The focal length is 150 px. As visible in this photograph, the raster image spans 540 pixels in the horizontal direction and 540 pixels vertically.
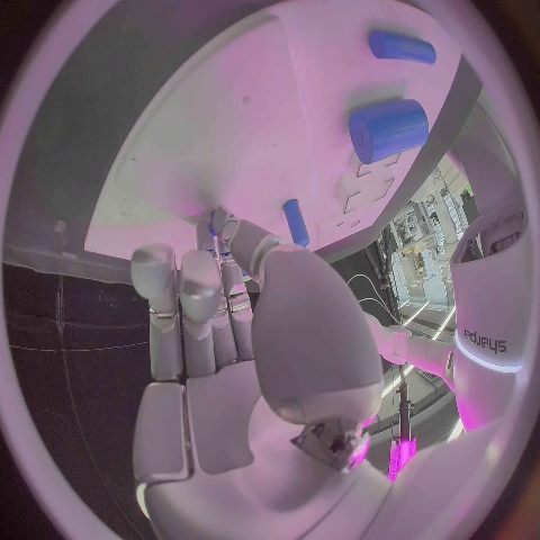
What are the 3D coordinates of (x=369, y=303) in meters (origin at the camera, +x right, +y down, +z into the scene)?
(0.532, 0.137, 0.656)

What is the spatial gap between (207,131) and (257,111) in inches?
1.19

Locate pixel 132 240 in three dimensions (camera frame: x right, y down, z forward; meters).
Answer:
(-0.144, -0.026, 0.127)

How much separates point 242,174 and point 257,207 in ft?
0.144

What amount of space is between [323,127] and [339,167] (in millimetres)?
53

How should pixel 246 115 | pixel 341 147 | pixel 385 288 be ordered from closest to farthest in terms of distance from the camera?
pixel 246 115, pixel 341 147, pixel 385 288

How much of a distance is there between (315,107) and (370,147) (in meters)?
0.042

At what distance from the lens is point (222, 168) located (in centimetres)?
9.8

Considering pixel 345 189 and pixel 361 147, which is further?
pixel 345 189

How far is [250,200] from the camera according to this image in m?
0.140

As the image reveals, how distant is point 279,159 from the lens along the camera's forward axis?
0.351 ft

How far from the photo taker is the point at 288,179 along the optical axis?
0.130m

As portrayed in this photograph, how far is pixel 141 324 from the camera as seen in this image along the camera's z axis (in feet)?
1.825

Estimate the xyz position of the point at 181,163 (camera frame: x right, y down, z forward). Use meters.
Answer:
(-0.055, -0.056, 0.082)

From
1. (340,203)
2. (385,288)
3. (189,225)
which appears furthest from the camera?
(385,288)

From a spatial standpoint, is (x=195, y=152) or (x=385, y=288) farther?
(x=385, y=288)

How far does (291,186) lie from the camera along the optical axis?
0.140 meters

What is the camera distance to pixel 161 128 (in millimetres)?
58

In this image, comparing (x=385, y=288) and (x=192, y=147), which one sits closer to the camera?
(x=192, y=147)

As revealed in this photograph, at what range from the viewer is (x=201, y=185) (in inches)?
4.14

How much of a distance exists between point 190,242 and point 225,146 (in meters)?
0.115

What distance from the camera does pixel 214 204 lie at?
12.8 cm

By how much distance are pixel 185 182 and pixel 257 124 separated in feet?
0.201
